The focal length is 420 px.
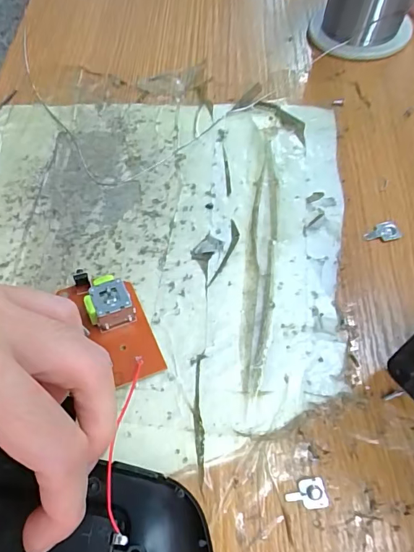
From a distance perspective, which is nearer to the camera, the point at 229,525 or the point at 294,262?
the point at 229,525

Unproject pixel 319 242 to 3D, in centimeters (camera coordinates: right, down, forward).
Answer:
(5.2, -1.5, 21.3)

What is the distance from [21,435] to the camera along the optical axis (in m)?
0.10

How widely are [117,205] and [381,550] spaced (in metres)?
0.19

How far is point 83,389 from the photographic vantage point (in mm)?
121

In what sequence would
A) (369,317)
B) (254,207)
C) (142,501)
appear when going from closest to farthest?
(142,501) → (369,317) → (254,207)

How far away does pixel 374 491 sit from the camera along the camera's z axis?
0.15m

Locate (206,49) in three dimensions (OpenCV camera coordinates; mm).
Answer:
(-3, -149, 303)

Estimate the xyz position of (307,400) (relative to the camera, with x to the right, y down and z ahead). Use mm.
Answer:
(39, 51, 170)

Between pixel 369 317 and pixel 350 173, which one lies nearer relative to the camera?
pixel 369 317

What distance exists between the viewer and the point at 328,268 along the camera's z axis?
20.7 centimetres

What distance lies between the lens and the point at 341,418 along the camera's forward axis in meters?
0.17

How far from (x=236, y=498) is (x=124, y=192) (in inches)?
6.35

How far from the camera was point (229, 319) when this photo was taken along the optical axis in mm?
190

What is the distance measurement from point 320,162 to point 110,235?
0.393ft

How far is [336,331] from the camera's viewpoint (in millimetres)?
188

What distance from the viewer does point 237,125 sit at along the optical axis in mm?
259

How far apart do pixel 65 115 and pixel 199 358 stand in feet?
0.59

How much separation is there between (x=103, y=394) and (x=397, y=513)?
11.3 cm

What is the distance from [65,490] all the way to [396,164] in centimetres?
22.9

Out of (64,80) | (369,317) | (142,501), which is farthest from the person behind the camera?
(64,80)

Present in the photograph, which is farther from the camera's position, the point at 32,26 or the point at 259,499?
the point at 32,26

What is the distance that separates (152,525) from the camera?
13.7cm
